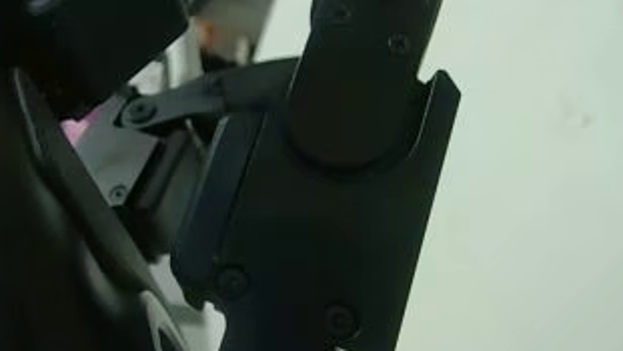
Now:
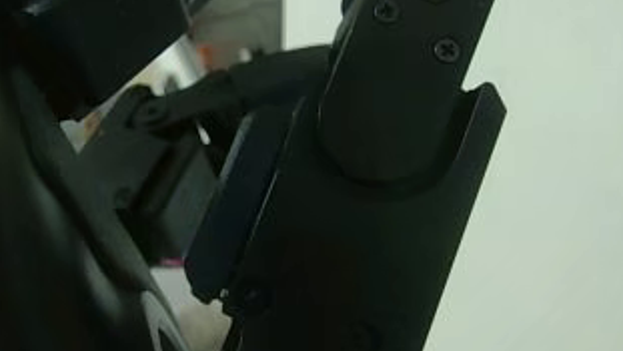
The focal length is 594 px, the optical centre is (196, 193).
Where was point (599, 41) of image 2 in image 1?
[505, 87]
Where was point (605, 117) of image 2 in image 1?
[488, 157]
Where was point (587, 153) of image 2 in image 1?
[465, 186]
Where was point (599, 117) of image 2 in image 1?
[484, 156]
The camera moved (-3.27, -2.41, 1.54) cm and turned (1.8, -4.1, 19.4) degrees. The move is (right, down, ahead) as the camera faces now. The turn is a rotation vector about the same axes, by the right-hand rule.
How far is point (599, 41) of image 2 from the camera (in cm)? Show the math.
In image 1: (505, 87)
Lens distortion: small
With the camera's turn undone = (505, 87) rotated by (-1.8, 4.1, -19.4) degrees = (505, -4)
Disparity in x = 505 - 599 = -94 px
Pixels from centre = 505 - 196 = 309 px
Depth = (focal length * move right - pixels from centre * move ahead) / disparity = (594 * (-3.27) - 309 * 1.54) / (-94) = (-1942.38 - 475.86) / (-94) = -2418.24 / (-94) = 25.7 cm
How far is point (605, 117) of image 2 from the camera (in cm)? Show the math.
In image 1: (488, 157)
Lens distortion: small
With the camera's turn undone = (488, 157) rotated by (-1.8, 4.1, -19.4) degrees = (514, 69)
Disparity in x = 514 - 605 = -91 px
Pixels from centre = 514 - 196 = 318 px
Depth = (focal length * move right - pixels from centre * move ahead) / disparity = (594 * (-3.27) - 318 * 1.54) / (-91) = (-1942.38 - 489.72) / (-91) = -2432.1 / (-91) = 26.7 cm
